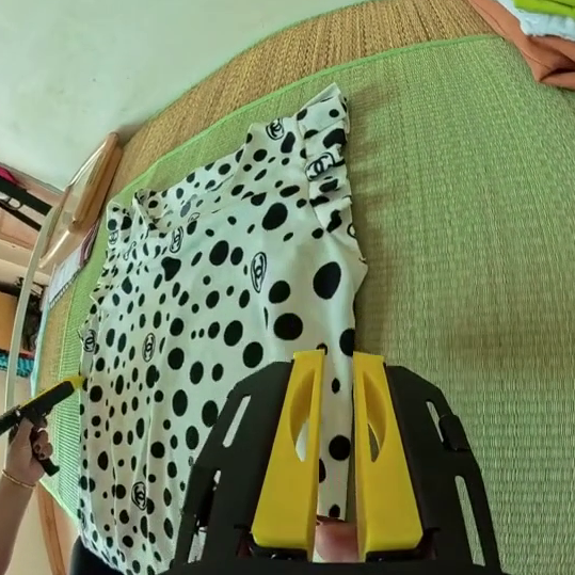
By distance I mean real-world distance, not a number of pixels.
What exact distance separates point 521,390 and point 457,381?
38 mm

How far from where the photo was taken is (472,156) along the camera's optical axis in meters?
0.20

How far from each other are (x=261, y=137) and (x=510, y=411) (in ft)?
1.13

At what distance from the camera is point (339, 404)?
6.46 inches

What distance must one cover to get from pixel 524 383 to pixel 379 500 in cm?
13.0

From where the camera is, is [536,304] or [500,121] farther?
[500,121]

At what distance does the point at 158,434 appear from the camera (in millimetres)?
269

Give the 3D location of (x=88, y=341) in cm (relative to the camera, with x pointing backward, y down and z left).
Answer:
(-43.0, 6.8, 32.8)

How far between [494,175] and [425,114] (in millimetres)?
98

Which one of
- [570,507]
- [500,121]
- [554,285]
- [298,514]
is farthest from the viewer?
[500,121]

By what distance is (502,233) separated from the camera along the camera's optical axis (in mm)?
163

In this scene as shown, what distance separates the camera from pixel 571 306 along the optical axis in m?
0.12

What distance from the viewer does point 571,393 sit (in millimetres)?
106

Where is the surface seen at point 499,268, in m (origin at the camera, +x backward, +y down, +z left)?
(-0.156, -0.019, -0.129)

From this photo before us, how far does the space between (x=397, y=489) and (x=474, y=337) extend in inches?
5.03

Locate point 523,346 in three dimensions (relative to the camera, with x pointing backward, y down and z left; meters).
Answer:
(-0.132, 0.027, -0.132)

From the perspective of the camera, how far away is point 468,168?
19.5 cm

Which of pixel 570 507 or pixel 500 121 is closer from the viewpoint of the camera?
pixel 570 507

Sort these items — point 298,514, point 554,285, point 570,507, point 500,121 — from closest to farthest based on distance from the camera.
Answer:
point 298,514, point 570,507, point 554,285, point 500,121

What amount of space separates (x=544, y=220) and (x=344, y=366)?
6.58 inches

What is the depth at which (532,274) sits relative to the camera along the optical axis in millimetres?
143

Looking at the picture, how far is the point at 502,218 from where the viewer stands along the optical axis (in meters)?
0.17

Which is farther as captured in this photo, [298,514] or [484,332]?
[484,332]
